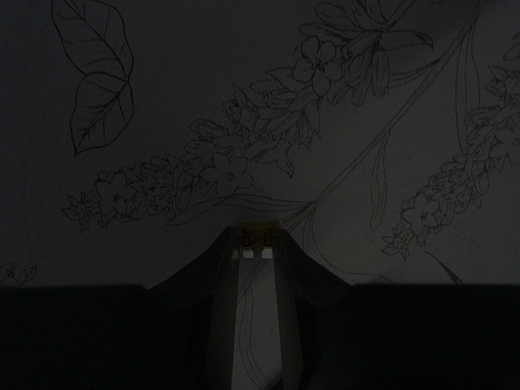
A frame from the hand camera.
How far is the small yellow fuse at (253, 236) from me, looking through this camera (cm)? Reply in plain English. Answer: 15.1 centimetres from the camera.
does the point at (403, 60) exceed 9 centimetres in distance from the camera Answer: Yes
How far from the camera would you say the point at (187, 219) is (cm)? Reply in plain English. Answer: About 15.2 centimetres.
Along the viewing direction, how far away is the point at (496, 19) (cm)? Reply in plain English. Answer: Maybe 13.1 centimetres.
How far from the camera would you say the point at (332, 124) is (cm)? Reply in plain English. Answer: I'd estimate 14.1 centimetres.
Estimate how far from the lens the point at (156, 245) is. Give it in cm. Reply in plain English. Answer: Somewhere near 15.5 centimetres.
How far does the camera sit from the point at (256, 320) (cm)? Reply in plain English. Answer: Around 16.6 centimetres.
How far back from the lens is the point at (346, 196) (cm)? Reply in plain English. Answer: Around 14.9 centimetres.
